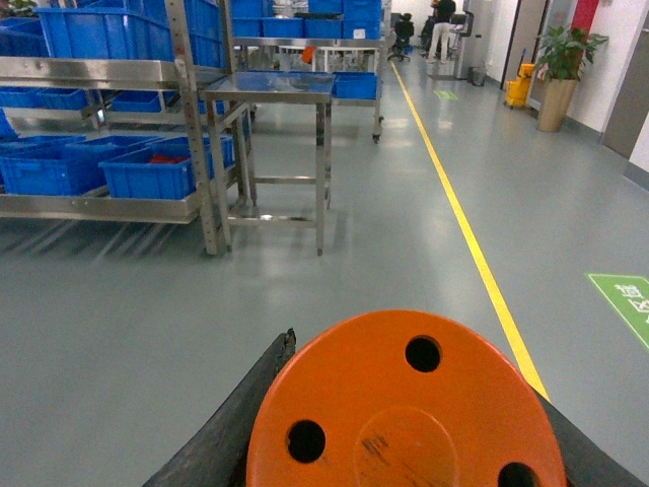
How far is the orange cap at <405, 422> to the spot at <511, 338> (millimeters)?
Around 1683 mm.

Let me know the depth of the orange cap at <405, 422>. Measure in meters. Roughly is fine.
Depth: 0.07 m.

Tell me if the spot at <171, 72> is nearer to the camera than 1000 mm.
no

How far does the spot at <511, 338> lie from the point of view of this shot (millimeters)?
I'd estimate 1573 mm.

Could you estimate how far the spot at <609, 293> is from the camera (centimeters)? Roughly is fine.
Estimated at 184 cm.

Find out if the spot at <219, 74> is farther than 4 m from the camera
no

